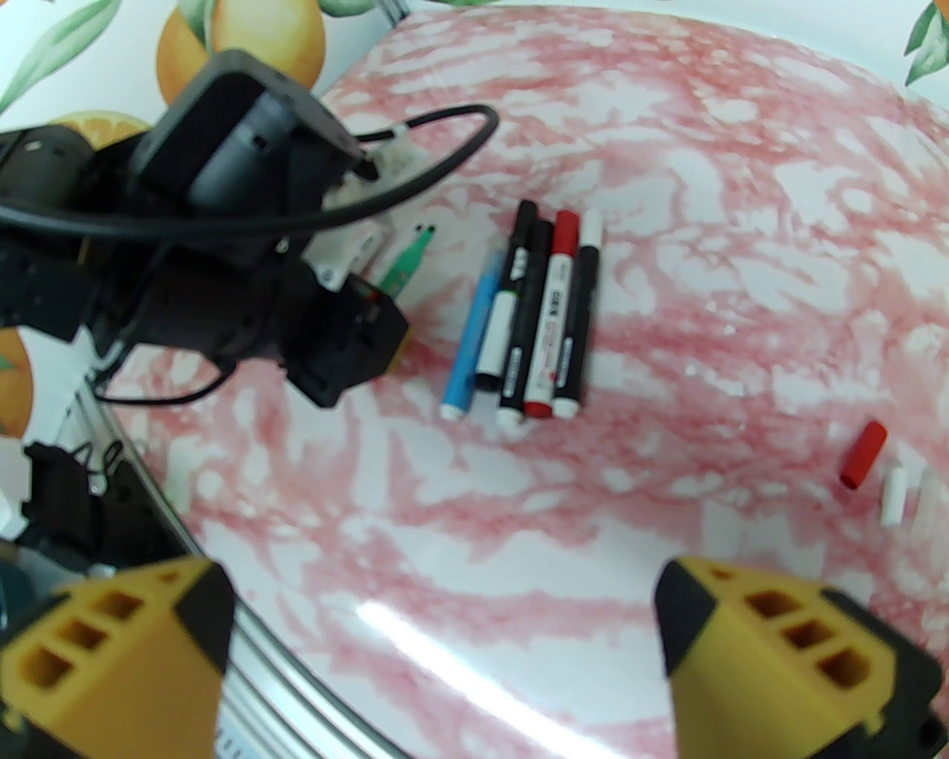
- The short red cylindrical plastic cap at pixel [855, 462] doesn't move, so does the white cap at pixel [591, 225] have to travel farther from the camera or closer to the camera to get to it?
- closer
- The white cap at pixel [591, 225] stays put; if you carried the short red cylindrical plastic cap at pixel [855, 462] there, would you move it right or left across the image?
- left
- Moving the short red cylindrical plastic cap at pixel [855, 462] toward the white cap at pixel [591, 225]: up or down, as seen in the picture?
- up
